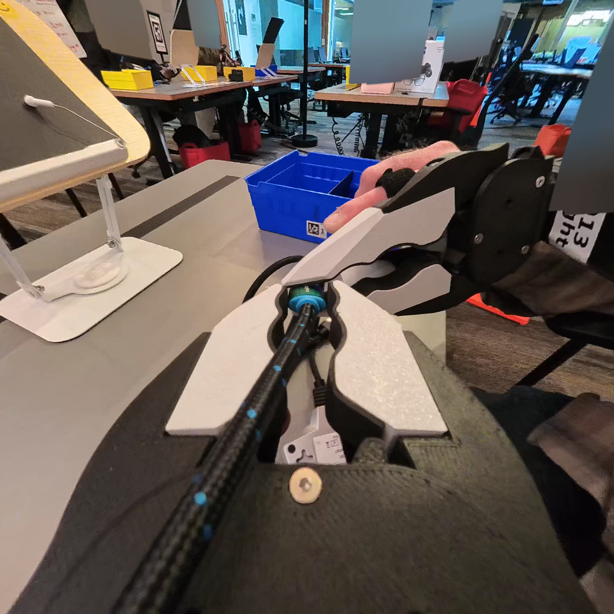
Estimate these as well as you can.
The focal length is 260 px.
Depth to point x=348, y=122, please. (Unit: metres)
Point x=348, y=122 sits about 4.554 metres away.
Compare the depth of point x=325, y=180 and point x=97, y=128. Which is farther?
It's point x=325, y=180.
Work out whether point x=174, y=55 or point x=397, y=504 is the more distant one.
I think point x=174, y=55.
